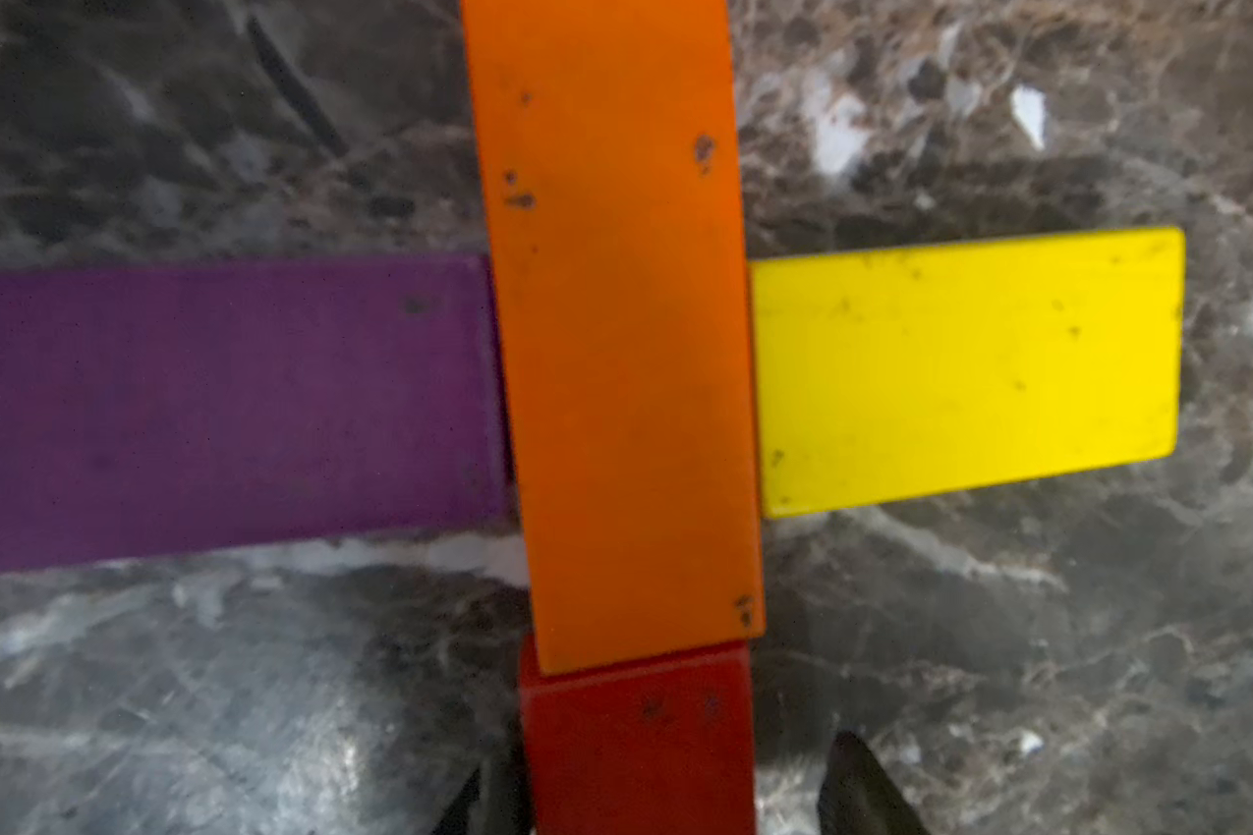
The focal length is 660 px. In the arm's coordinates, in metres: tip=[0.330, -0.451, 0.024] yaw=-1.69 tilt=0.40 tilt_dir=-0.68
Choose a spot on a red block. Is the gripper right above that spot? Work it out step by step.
Red block: pixel (641, 799)
Spot straight below the gripper: (665, 764)
Offset right in the image ≈ -0.005 m
Offset up in the image ≈ 0.003 m
Image right, in the arm's axes = (cos(yaw), sin(yaw)) = (cos(-1.69), sin(-1.69)) = (-0.119, -0.993)
Image up, in the arm's axes = (-sin(yaw), cos(yaw)) = (0.993, -0.119)
Move = offset right × image right + offset up × image up = -0.005 × (-0.119, -0.993) + 0.003 × (0.993, -0.119) = (0.004, 0.005) m
Goal = tip + move = (0.330, -0.451) + (0.004, 0.005) = (0.334, -0.446) m
Distance to move = √(0.004² + 0.005²) = 0.006 m
Lined up (within 0.02 m)? 0.006 < 0.02, so yes
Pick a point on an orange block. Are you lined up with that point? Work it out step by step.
Orange block: pixel (605, 225)
Spot straight below the gripper: (665, 764)
Offset right in the image ≈ -0.009 m
Offset up in the image ≈ 0.069 m
Image right, in the arm's axes = (cos(yaw), sin(yaw)) = (cos(-1.69), sin(-1.69)) = (-0.119, -0.993)
Image up, in the arm's axes = (-sin(yaw), cos(yaw)) = (0.993, -0.119)
Move = offset right × image right + offset up × image up = -0.009 × (-0.119, -0.993) + 0.069 × (0.993, -0.119) = (0.070, 0.001) m
Goal = tip + move = (0.330, -0.451) + (0.070, 0.001) = (0.400, -0.450) m
Distance to move = √(0.070² + 0.001²) = 0.070 m
Lined up (within 0.02 m)? 0.070 ≥ 0.02, so no
